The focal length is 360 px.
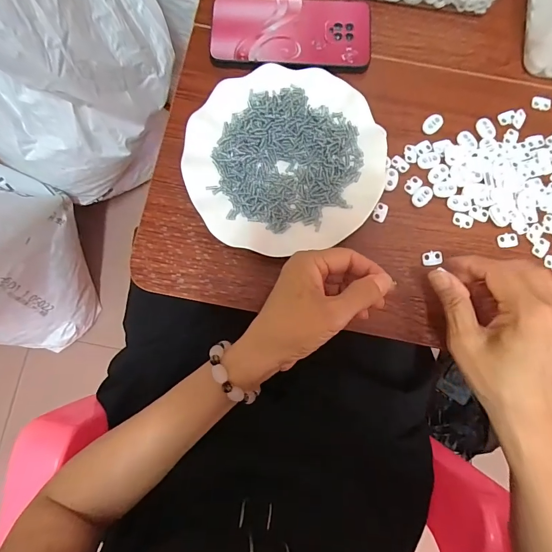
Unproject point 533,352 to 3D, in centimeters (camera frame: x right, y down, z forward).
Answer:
(17.6, 5.2, 24.7)

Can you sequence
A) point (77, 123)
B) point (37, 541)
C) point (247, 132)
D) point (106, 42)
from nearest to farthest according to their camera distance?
1. point (37, 541)
2. point (247, 132)
3. point (106, 42)
4. point (77, 123)

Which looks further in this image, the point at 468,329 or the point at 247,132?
the point at 247,132

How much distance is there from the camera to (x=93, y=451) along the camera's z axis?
293 mm

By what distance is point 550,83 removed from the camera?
378 mm

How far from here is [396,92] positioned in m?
0.38

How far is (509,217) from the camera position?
1.145 ft

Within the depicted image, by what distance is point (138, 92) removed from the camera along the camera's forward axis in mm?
638

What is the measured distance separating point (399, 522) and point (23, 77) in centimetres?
77.7

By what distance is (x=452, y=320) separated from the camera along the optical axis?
0.28 metres

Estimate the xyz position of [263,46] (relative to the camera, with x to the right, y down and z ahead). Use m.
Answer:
(-0.013, -0.237, 0.373)

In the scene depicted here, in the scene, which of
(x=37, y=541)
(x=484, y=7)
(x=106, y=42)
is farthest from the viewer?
(x=106, y=42)

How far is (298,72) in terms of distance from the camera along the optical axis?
1.175 ft

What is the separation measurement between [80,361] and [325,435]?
757 mm

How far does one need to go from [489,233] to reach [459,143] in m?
0.10

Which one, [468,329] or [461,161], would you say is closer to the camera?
[468,329]

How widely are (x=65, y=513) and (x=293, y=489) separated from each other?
0.808ft

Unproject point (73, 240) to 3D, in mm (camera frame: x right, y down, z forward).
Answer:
(-413, -73, 732)

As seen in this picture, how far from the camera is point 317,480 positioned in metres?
0.43

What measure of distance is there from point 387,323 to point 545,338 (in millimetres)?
118

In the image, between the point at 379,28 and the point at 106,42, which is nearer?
the point at 379,28

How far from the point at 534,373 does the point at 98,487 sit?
329mm

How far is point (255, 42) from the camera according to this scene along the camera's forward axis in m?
0.37
